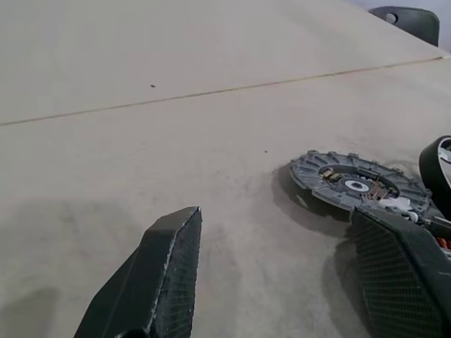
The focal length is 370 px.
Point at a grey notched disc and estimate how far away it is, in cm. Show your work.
Location: (349, 181)
Opposite edges: (291, 160), (426, 209)
Size in pixels = sqrt((426 - 291)^2 + (209 - 160)^2) = 144 px
Physical size ≈ 8.4 cm
Distance from the camera = focal length * physical size / size in pixels = 370 * 8.4 / 144 = 21.6 cm
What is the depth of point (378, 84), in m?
0.41
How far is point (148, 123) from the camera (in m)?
0.25
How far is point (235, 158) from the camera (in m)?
0.24
